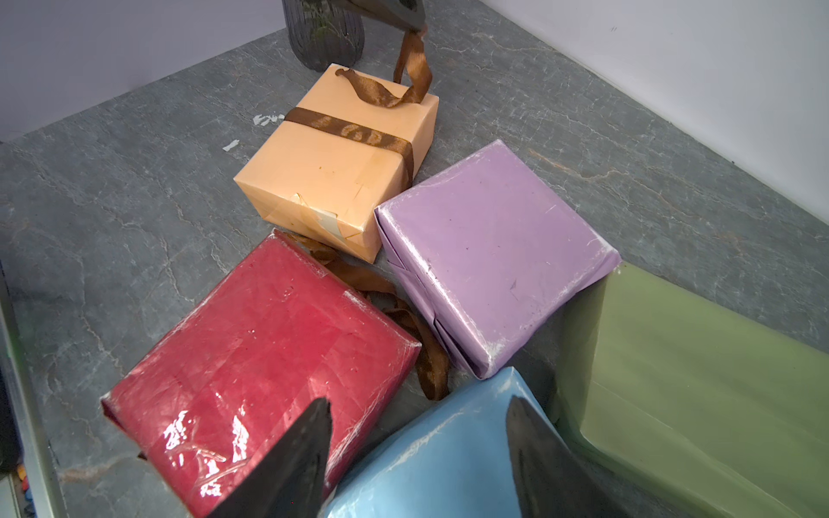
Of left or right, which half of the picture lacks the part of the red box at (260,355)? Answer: right
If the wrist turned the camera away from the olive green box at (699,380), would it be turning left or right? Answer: left
